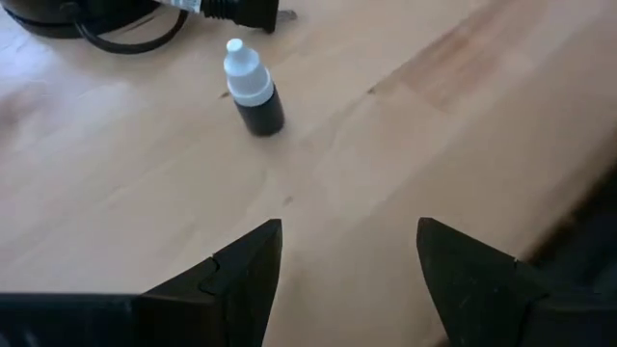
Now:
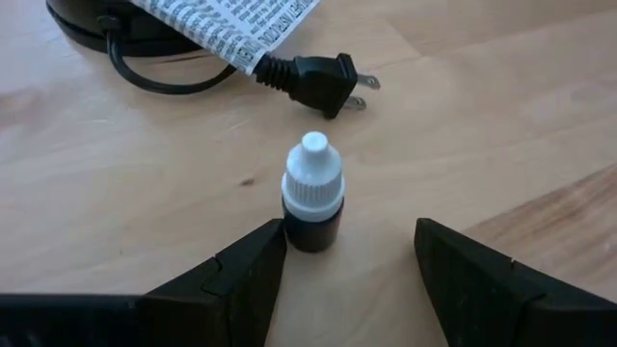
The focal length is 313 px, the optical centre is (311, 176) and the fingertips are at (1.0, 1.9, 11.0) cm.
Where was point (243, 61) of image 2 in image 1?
[190, 3]
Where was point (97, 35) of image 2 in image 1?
[64, 23]
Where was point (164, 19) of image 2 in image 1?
out of view
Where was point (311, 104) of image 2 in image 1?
[253, 24]
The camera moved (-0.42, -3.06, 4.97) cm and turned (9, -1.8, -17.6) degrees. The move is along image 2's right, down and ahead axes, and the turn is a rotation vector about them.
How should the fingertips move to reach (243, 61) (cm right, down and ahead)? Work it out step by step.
Match in image 1: (190, 3)
Lens distortion: small, but there's too little parallax to triangulate reliably
Depth ~ 12.1 cm
Right of the camera = (x - centre x) * depth / focal length = (243 - 311) * 12.1 / 313 = -2.6 cm
Down from the camera = (y - centre y) * depth / focal length = (61 - 176) * 12.1 / 313 = -4.4 cm
From the fingertips = (right, down, depth) - fingertips = (-2.6, -4.4, 12.1) - (1.0, 1.9, 11.0) = (-3.6, -6.3, 1.1) cm
Between the fingers? no
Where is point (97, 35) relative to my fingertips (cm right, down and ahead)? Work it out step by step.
Match in image 1: (64, 23)
Lens distortion: small
With the camera's turn undone = (64, 23) rotated by (-9, 1.8, 17.6) degrees = (142, 24)
Parallax in x = 142 - 97 = 45 px
Pixels from centre = 142 - 311 = -169 px
Depth = (focal length * move right - pixels from centre * move ahead) / parallax = (313 * (-0.42) - (-169) * 4.97) / 45 = (-131.46 - (-839.93)) / 45 = 708.47 / 45 = 15.7 cm
Right of the camera = (x - centre x) * depth / focal length = (97 - 311) * 15.7 / 313 = -10.7 cm
Down from the camera = (y - centre y) * depth / focal length = (35 - 176) * 15.7 / 313 = -7.1 cm
From the fingertips = (right, down, depth) - fingertips = (-10.7, -7.1, 15.7) - (1.0, 1.9, 11.0) = (-11.7, -9.0, 4.7) cm
Between the fingers? no
